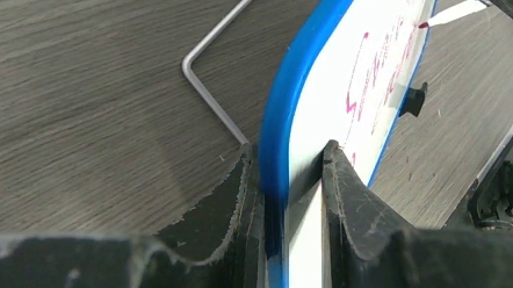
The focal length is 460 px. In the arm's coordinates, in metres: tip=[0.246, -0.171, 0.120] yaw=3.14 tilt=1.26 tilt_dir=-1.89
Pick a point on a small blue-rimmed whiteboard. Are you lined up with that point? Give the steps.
Small blue-rimmed whiteboard: pixel (348, 67)
Where the gripper would land, going straight down: (135, 176)
Error right in the image ~ 0.001 m
Error up in the image ~ 0.025 m
Image right, in the arm's axes = (cos(yaw), sin(yaw)) = (cos(3.14), sin(3.14)) = (-1.000, 0.002)
Image up, in the arm's axes = (-sin(yaw), cos(yaw)) = (-0.002, -1.000)
Move = error right * image right + error up * image up = 0.001 * (-1.000, 0.002) + 0.025 * (-0.002, -1.000) = (-0.001, -0.025) m
Goal = tip + move = (0.246, -0.171) + (-0.001, -0.025) = (0.245, -0.196) m
Distance to move = sqrt((-0.001)**2 + (-0.025)**2) = 0.025 m
Lined up (within 0.02 m)? 0.025 >= 0.02, so no
